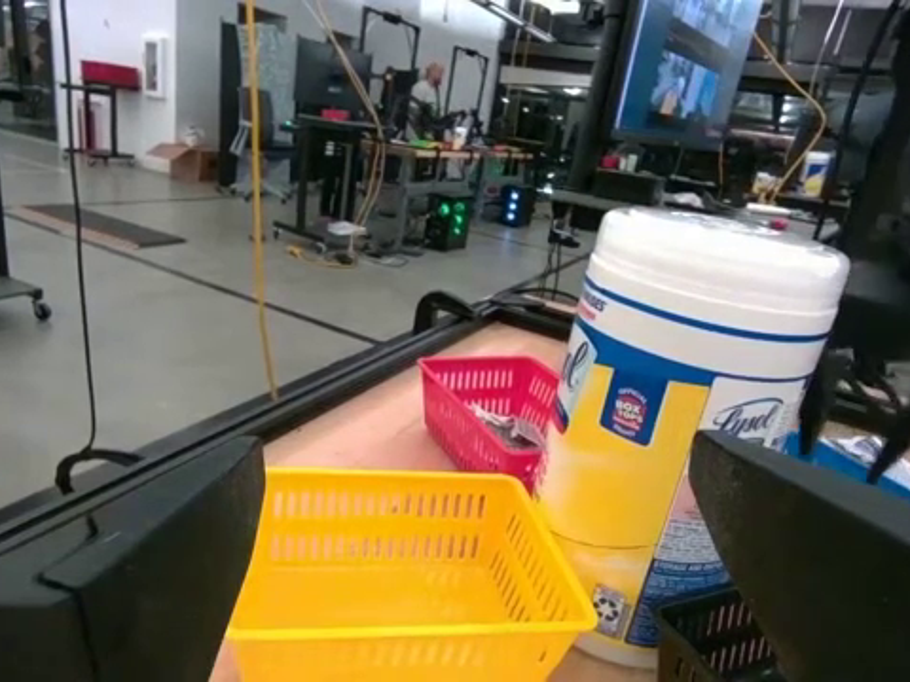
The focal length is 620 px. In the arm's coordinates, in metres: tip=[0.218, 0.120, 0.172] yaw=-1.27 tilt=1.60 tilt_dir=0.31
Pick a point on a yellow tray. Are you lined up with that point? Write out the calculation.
Yellow tray: pixel (414, 586)
Where the gripper would land if it went straight down: below the image
Offset right in the image ≈ 0.010 m
Offset up in the image ≈ 0.177 m
Image right, in the arm's axes = (cos(yaw), sin(yaw)) = (cos(-1.27), sin(-1.27)) = (0.296, -0.955)
Image up, in the arm's axes = (-sin(yaw), cos(yaw)) = (0.955, 0.296)
Move = offset right * image right + offset up * image up = 0.010 * (0.296, -0.955) + 0.177 * (0.955, 0.296) = (0.172, 0.043) m
New position = tip + move = (0.218, 0.120) + (0.172, 0.043) = (0.390, 0.163) m
Distance to move = sqrt(0.172^2 + 0.043^2) = 0.177 m
Lined up (within 0.02 m)? 0.177 >= 0.02, so no
